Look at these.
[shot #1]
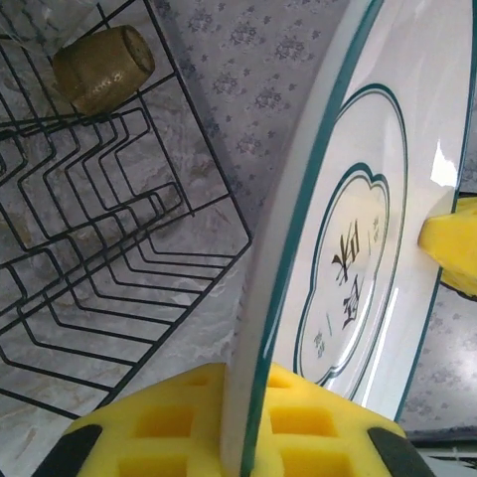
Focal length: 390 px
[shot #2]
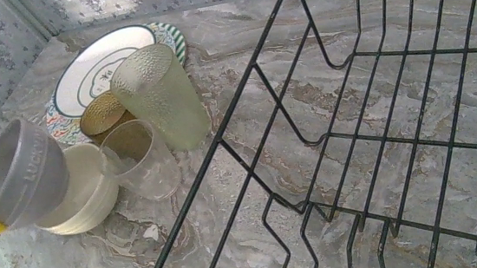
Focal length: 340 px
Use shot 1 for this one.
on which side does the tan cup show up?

left

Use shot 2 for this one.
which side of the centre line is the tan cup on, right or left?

left

